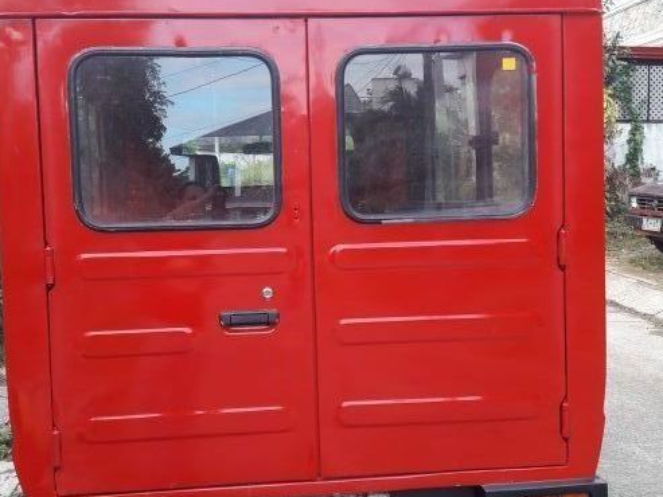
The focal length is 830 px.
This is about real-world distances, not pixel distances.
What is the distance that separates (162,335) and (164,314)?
0.07 meters

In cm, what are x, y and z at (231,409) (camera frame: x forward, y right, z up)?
(295, -35, -57)

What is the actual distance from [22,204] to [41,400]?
2.23 ft

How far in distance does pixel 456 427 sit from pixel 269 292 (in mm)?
849

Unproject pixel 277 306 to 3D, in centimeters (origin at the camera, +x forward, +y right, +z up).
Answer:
(295, -19, -21)

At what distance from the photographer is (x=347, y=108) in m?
2.96

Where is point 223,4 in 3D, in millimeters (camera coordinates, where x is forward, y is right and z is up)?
(2851, -366, 830)

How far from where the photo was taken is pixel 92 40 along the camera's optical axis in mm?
2818

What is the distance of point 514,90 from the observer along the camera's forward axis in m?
3.01

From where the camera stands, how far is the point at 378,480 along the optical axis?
2.99 metres

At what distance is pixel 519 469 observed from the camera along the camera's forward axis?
10.1ft

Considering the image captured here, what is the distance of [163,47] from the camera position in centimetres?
285

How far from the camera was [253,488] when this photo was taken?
2948 mm

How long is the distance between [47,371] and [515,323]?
1668 mm

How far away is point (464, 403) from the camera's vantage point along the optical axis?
9.96 feet

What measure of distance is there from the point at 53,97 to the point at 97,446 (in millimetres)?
1211

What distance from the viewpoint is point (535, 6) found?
116 inches

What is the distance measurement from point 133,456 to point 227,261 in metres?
0.76
